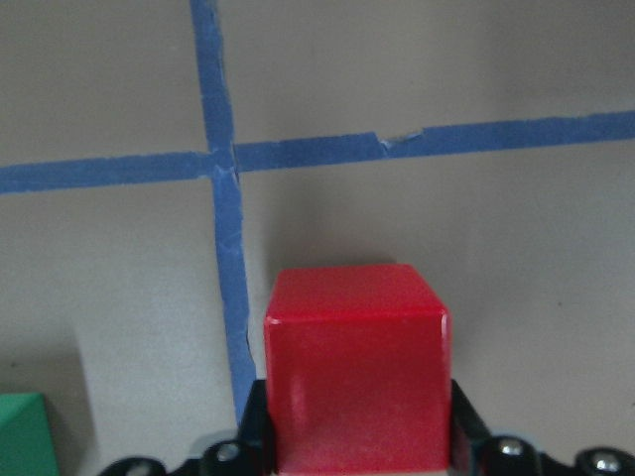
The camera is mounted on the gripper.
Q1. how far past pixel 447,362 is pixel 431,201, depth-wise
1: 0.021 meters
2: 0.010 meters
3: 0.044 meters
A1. 3: 0.044 meters

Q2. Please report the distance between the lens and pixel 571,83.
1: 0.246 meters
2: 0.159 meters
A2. 2: 0.159 meters

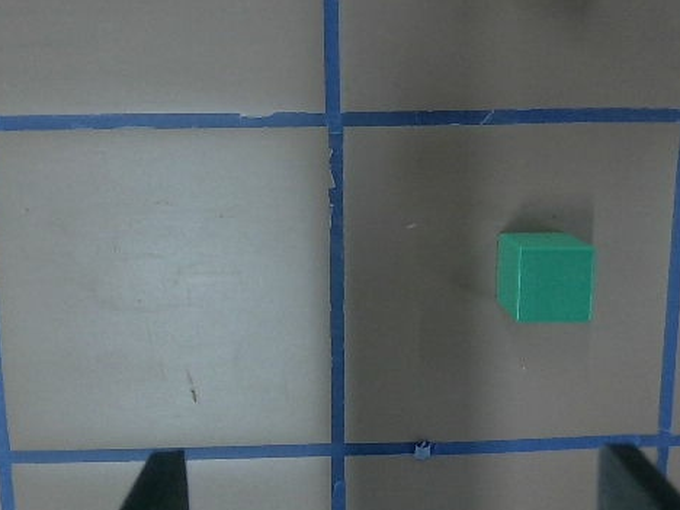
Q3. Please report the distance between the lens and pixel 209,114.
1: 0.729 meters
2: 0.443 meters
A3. 2: 0.443 meters

